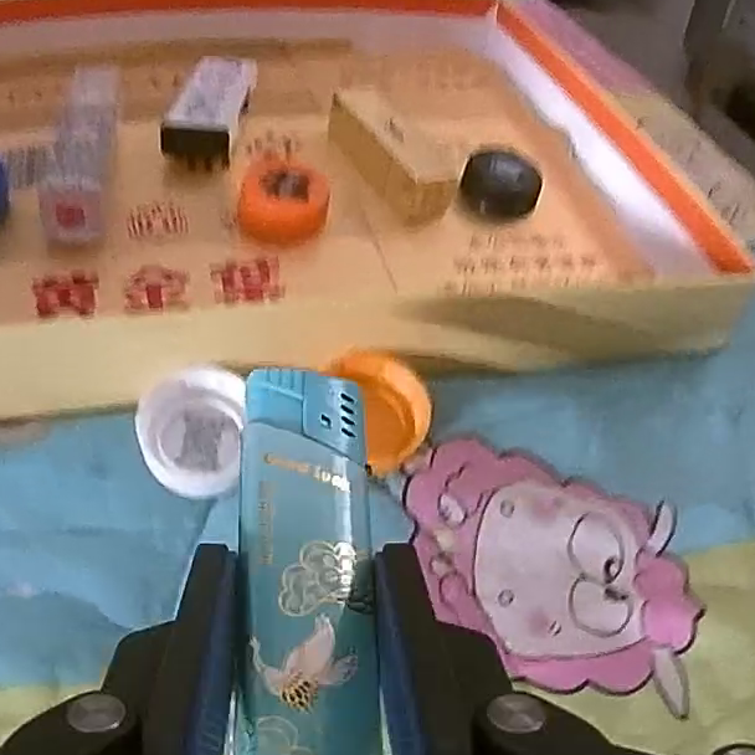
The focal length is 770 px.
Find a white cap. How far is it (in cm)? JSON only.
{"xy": [188, 429], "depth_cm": 18.4}
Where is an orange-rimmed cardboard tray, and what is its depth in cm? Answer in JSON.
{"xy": [225, 348], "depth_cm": 18.5}
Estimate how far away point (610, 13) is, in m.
2.04
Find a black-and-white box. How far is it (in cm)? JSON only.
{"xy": [210, 111], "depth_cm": 26.4}
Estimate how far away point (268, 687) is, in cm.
9.9
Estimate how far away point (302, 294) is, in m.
0.23
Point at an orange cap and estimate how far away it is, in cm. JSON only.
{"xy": [390, 402], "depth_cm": 19.5}
